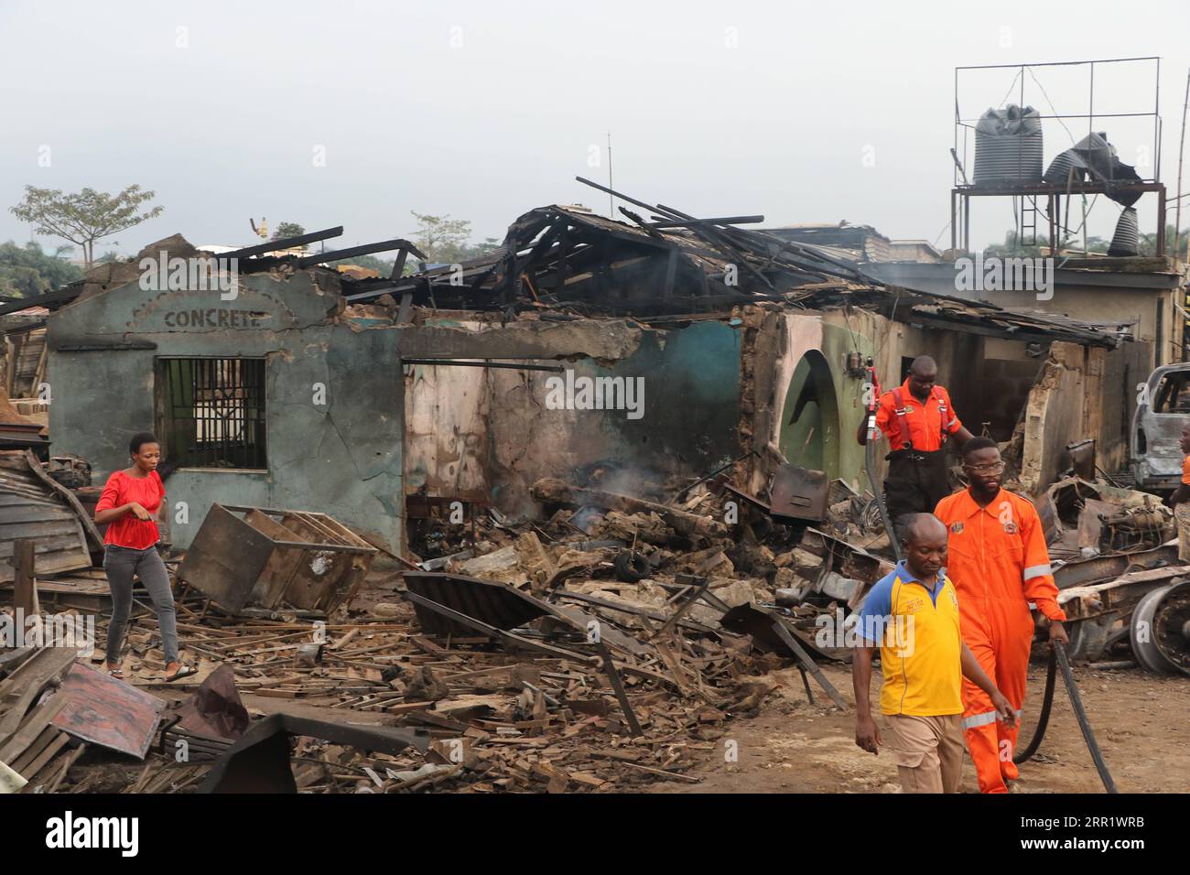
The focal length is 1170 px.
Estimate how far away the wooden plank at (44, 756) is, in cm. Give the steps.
Edge pixels: (62, 732), (21, 775)
Actual size ≈ 33.4 cm
Size in pixels = sqrt((62 - 21)^2 + (775 - 732)^2) = 59 px
Distance = focal length * actual size / size in pixels = 1170 * 33.4 / 59 = 662.3 cm
